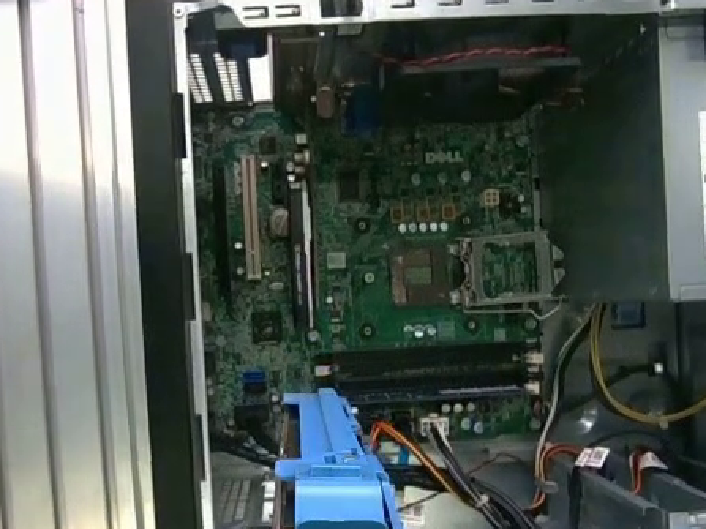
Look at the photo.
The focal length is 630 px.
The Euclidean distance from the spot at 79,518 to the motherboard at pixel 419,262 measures 31 centimeters.
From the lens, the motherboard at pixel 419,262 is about 45 centimeters away.
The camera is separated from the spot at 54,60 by 46 centimeters.
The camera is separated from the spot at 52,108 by 45 centimeters.
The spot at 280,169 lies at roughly 44 centimeters from the camera.
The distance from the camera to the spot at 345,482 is 13 centimeters.
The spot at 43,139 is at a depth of 45 centimeters.
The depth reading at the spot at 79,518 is 43 centimeters.
